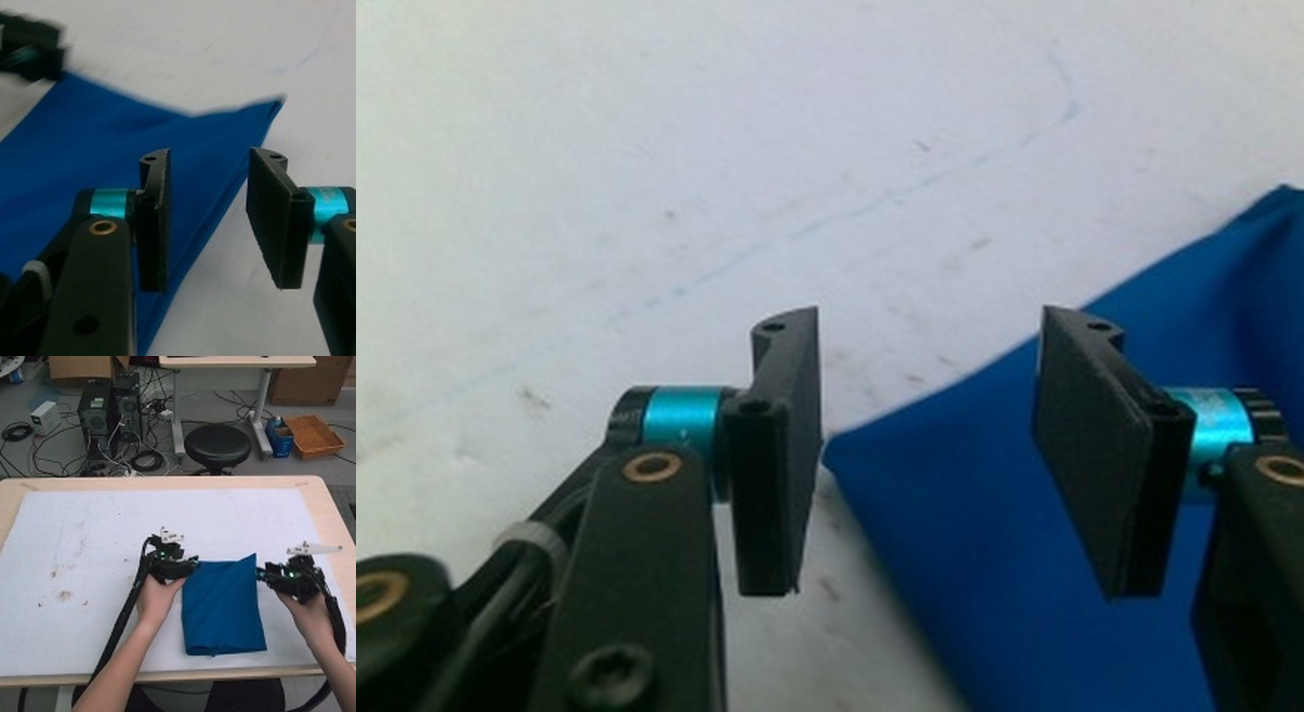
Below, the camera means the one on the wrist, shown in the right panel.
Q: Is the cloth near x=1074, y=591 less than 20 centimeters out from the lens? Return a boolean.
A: True
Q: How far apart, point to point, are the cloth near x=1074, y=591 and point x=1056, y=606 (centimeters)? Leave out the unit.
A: 0.5
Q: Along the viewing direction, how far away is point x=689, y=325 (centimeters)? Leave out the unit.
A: 14.5
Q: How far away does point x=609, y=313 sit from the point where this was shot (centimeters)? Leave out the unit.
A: 14.5
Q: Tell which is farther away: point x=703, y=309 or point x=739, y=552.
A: point x=703, y=309
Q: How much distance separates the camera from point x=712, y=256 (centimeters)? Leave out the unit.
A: 15.7
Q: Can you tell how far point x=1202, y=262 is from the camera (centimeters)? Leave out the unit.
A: 16.3
